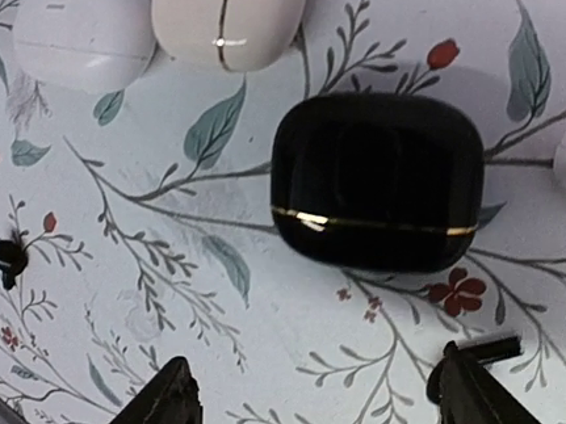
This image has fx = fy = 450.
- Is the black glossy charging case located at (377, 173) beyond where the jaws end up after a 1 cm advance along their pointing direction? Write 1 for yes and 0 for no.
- 1
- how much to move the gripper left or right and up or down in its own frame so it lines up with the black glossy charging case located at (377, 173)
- 1.3 cm right, 3.9 cm up
